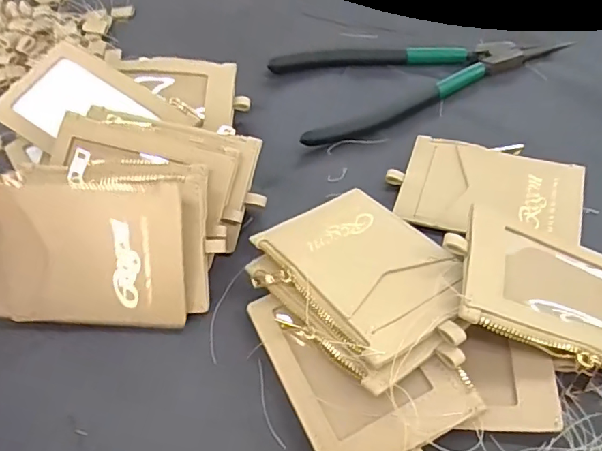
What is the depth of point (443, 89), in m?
0.40
